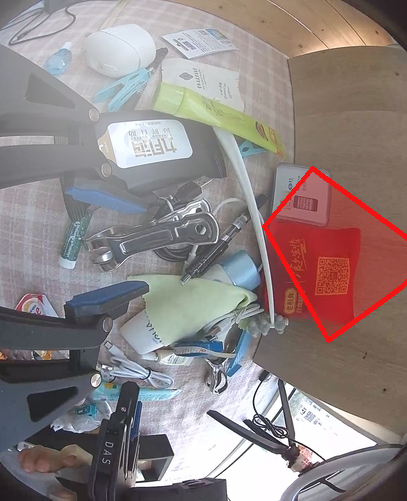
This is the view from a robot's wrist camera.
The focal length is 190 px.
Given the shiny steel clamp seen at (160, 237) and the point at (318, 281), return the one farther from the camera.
That's the point at (318, 281).

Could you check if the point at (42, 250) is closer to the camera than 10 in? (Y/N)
Y.

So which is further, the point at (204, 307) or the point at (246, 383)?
the point at (246, 383)

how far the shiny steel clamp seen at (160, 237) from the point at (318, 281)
I get 5.8 in.

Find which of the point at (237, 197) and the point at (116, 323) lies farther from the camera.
The point at (237, 197) is more distant.

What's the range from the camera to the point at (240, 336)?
Its depth is about 8.1 in.

